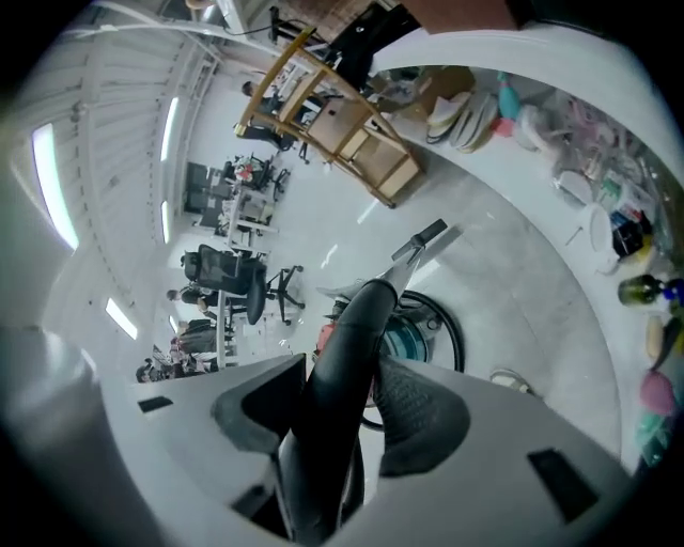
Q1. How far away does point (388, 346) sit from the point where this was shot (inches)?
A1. 16.6 inches

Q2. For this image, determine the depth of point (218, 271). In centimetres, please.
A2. 138.4 centimetres

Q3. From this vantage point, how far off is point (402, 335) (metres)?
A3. 0.539 metres

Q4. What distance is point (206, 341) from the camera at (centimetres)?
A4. 126.2 centimetres

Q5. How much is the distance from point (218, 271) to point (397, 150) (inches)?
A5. 70.6 inches

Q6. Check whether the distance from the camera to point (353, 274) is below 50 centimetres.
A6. no

